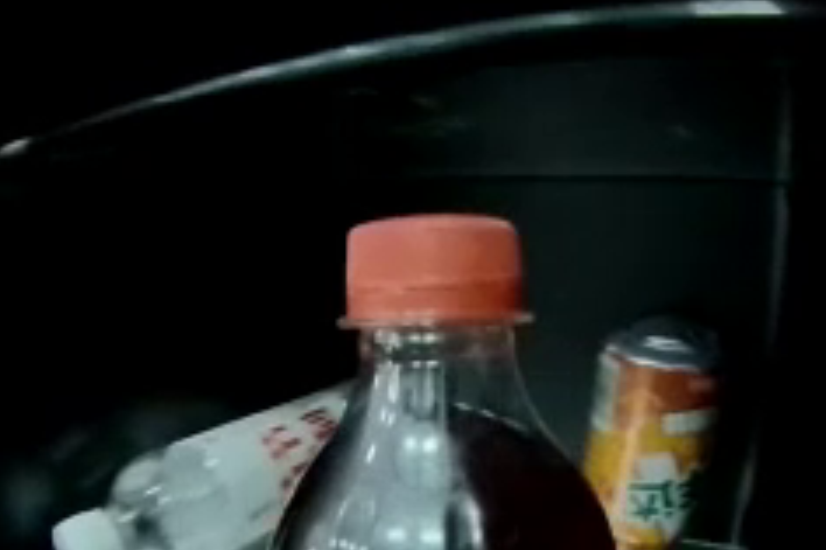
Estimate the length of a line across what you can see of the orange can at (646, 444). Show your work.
Real span ≈ 5.9 cm
Endpoints: (589, 435), (706, 455)
Span in the image = √((706 - 589)² + (455 - 435)²) = 119 px
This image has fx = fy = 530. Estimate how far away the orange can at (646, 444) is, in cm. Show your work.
Depth = focal length · real span / span in the image = 530 · 5.9 / 119 = 26.3 cm
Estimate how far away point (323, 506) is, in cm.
7.9
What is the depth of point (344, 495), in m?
0.077
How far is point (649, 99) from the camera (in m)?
0.270
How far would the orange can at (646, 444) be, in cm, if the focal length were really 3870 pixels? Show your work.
Depth = focal length · real span / span in the image = 3870 · 5.9 / 119 = 191.9 cm
